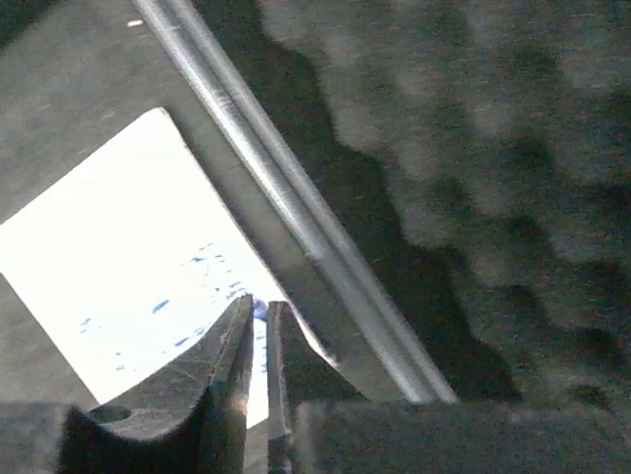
The point at 190,247 from the point at 448,41, distance in inches? Roughly is fine. Digits only.
=> 3
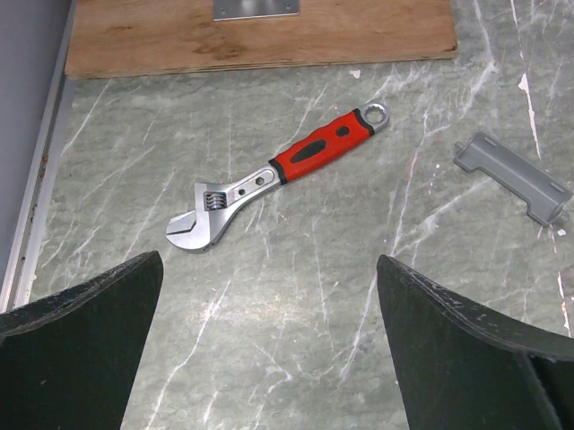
The point at 270,406 from the point at 246,156, distance in inches? Roughly is fine. Digits only.
=> 9
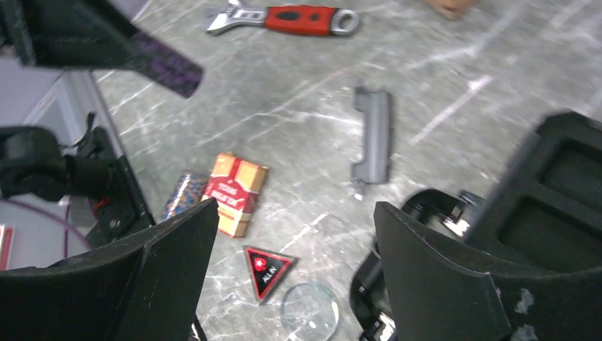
The point at 257,175 from the point at 110,185, distance in inches? Roughly is fine. Digits only.
=> 11
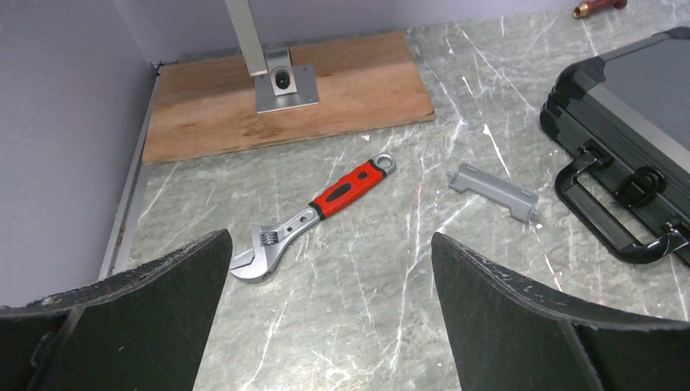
The point at 601,318 from the point at 661,63, distance in inches? Roughly is fine. Digits only.
=> 21
